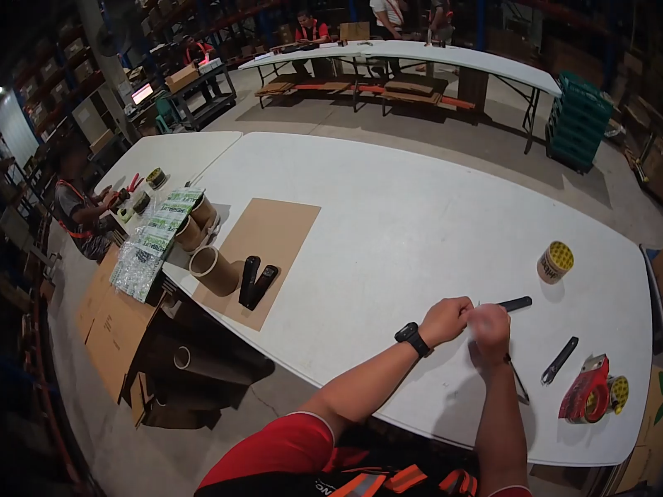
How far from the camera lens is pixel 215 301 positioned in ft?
1.99

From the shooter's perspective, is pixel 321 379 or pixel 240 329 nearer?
pixel 321 379

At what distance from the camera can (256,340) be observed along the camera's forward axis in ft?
1.73

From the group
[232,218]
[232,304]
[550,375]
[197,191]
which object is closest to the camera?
[550,375]

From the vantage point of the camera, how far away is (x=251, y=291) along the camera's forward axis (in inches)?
21.88

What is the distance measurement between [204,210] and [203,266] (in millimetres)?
224

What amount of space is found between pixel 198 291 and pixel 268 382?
79.2cm

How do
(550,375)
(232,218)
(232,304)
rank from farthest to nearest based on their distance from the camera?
1. (232,218)
2. (232,304)
3. (550,375)

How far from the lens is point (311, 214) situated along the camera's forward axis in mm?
699

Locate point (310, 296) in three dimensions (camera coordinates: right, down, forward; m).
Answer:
(-0.048, 0.108, 0.563)

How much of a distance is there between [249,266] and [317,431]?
1.221 ft

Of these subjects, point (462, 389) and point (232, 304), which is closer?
point (462, 389)

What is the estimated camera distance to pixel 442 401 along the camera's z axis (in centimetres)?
37.8

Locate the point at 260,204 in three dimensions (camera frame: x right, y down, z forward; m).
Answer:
(-0.228, -0.138, 0.782)

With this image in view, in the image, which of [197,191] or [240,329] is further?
[197,191]

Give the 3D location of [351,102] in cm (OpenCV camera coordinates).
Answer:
(22.3, -175.6, 269.7)

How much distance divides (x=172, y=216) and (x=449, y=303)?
77.3 cm

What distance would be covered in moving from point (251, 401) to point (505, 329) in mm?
1309

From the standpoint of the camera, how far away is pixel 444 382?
397mm

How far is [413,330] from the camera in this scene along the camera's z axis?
40.0cm

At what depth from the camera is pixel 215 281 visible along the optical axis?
560mm

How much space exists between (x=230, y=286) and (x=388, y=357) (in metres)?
0.41

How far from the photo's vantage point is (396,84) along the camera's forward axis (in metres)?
2.10
